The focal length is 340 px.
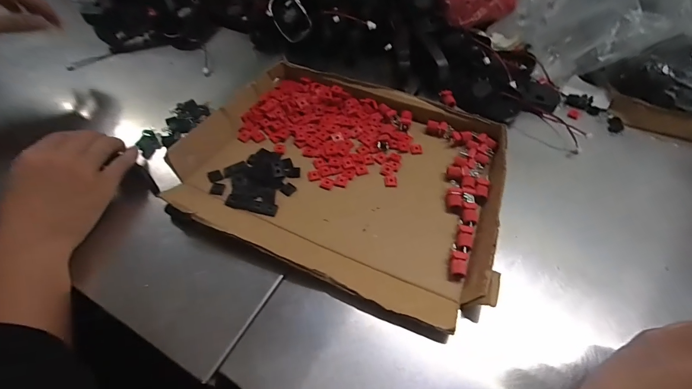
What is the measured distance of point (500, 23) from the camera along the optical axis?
55.0 cm

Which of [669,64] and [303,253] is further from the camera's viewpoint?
[669,64]

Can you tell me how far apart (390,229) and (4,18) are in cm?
55.9

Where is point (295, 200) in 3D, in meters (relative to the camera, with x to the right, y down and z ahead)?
(-0.054, 0.007, 0.363)

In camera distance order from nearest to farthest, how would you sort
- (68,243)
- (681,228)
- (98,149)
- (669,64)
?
(68,243) → (98,149) → (681,228) → (669,64)

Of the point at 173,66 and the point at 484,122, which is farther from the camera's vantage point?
the point at 173,66

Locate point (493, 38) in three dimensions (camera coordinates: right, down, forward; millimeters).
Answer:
(235, -248, 538)

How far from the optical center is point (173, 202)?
329 mm

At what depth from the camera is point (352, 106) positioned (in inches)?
17.70

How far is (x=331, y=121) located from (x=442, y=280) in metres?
0.236

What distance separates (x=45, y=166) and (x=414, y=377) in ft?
1.403

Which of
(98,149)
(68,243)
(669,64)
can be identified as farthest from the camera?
(669,64)

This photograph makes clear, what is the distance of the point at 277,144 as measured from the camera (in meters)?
0.413

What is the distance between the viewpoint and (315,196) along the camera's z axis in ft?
1.209

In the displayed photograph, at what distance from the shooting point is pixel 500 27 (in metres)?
0.551

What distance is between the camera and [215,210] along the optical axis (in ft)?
1.091

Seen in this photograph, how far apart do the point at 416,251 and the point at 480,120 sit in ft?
0.623

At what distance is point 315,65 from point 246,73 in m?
0.103

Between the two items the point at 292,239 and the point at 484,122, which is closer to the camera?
the point at 292,239

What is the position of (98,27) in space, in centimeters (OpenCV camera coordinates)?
(-39.5, -26.7, 54.2)

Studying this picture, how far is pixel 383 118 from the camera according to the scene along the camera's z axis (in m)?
0.436

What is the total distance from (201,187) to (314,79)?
219 millimetres

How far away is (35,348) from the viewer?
1.094ft
